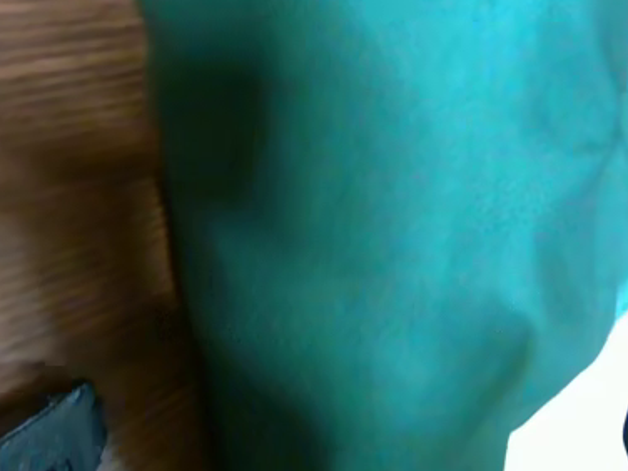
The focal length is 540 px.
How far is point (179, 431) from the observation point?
0.390 ft

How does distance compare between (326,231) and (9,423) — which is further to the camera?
(326,231)

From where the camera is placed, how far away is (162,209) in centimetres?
11.2

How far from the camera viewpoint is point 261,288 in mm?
104

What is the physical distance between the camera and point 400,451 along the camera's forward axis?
112 millimetres

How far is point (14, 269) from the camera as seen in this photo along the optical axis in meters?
0.094

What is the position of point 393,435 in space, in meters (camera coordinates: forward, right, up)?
(0.111, 0.016, -0.041)

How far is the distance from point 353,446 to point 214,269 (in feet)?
0.145

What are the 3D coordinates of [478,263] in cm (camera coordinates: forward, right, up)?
(11.7, 3.6, -0.6)

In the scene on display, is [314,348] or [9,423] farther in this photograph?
[314,348]

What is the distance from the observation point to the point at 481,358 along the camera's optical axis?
0.396 feet

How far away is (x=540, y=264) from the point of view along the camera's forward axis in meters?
0.131

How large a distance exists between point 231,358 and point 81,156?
46 millimetres

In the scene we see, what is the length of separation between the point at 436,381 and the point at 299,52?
0.072 m

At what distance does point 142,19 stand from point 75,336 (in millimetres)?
60

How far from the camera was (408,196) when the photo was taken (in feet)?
0.346

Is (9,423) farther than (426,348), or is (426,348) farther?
(426,348)

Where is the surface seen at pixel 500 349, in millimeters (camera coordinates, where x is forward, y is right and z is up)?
(124, 44, -27)

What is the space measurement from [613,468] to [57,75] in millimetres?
504

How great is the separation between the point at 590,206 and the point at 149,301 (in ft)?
0.385

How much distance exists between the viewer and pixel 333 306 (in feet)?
0.341
